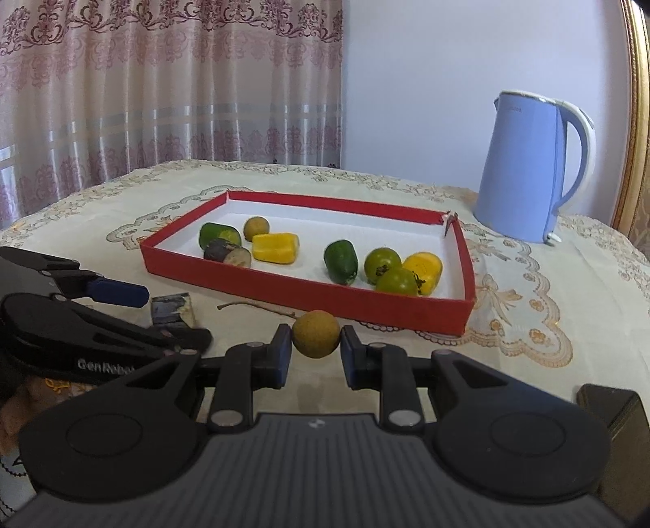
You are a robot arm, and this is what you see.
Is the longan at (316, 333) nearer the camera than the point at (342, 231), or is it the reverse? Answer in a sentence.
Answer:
The longan at (316, 333) sits closer.
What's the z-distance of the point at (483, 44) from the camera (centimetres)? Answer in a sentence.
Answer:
It's 80.7 cm away.
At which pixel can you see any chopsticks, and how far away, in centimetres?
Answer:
No chopsticks in view, so I can't say.
